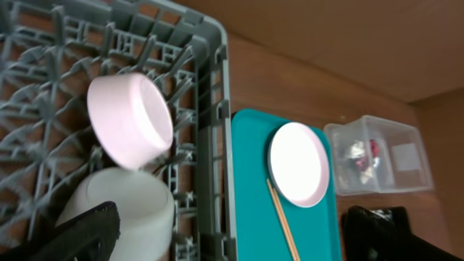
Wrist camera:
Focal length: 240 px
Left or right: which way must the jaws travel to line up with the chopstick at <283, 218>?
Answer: Right
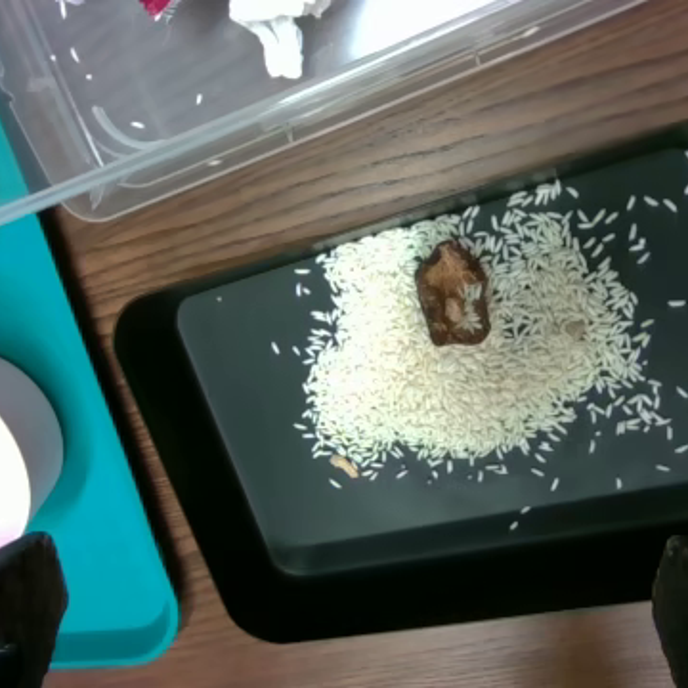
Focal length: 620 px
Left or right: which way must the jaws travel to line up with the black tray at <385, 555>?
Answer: Right
